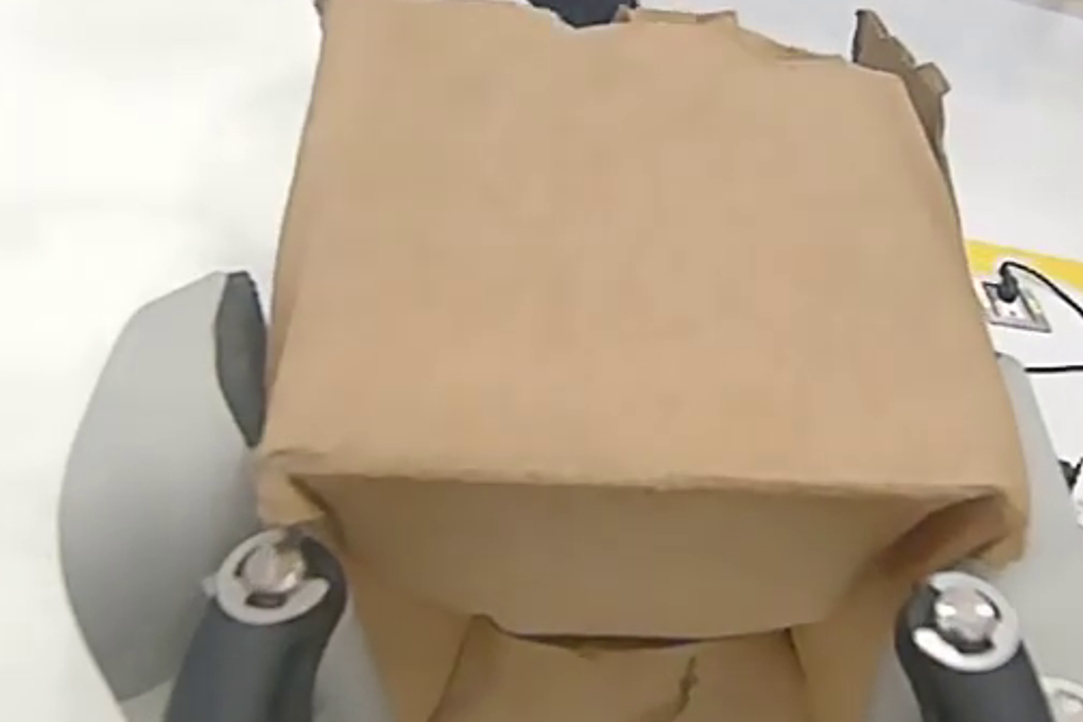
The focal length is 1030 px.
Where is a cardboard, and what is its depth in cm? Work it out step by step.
Pixel: (634, 392)
Opposite edges: (271, 362), (1018, 432)
Size in the image = √((1018 − 271)² + (432 − 362)²) = 750 px
Physical size ≈ 7.3 cm
Distance from the camera = focal length × physical size / size in the image = 1030 × 7.3 / 750 = 10.0 cm
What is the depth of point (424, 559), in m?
0.10
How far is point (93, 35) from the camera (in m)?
0.49
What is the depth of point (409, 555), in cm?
10.4
